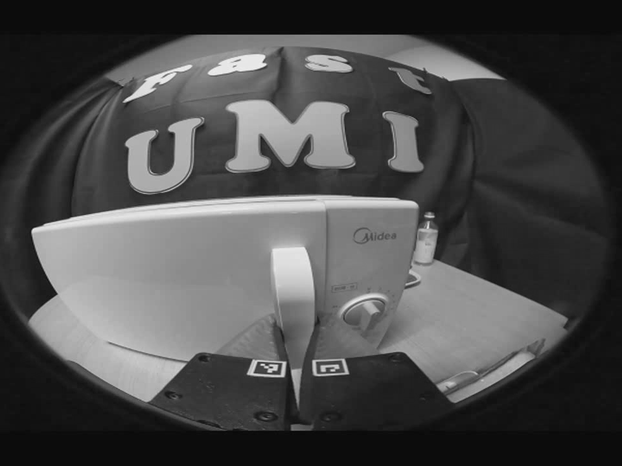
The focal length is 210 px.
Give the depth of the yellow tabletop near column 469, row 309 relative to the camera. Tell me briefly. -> Looks like 28.7 cm.
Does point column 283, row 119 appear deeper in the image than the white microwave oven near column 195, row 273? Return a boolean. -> true
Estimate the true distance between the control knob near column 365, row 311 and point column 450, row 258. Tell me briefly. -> Around 75.1 cm.
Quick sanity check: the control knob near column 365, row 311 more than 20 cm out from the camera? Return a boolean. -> false
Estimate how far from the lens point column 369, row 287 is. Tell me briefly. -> Roughly 15.1 cm.
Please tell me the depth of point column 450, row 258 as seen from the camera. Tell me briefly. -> Estimated at 69.0 cm.
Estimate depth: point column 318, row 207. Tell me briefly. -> 12.4 cm.
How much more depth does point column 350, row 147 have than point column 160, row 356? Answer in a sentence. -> It's 40.1 cm farther away.
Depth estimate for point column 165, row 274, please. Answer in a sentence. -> The depth is 11.7 cm.
